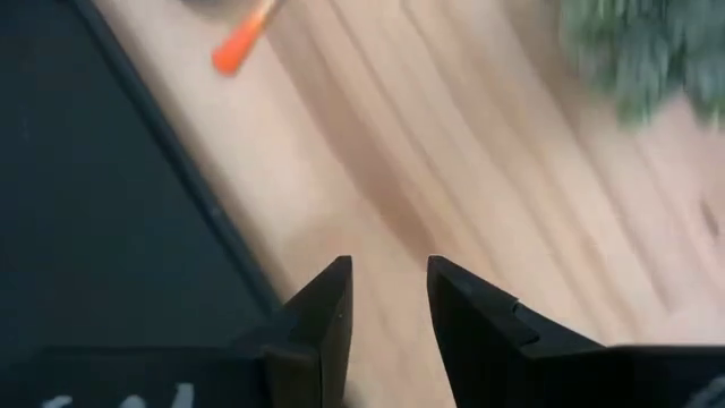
What's the fingertip-to-target distance if the target is the thin orange handle, in millimeters? No need to be exact. Just the number.
Answer:
208
Self-check: in my camera frame, up or down to aim at the small green plant?
Answer:
up
Lateral offset, tool tip to the small green plant, in millimeters? No need to be exact. Just the number. Count right as positive.
Answer:
165
Would the small green plant remain out ahead of the end effector after it moves 100 mm forward? Answer yes or no.
Answer:
yes
